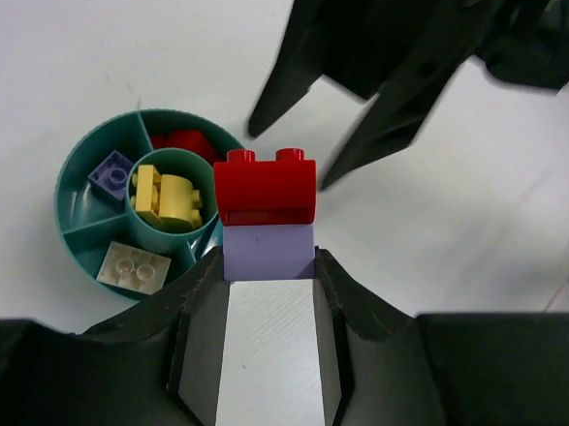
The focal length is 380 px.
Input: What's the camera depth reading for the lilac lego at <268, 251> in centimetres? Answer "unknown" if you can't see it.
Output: About 13.0 centimetres
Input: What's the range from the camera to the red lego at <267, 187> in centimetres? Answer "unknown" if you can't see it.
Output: About 12.0 centimetres
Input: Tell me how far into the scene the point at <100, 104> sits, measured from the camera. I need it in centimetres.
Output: About 36.6 centimetres
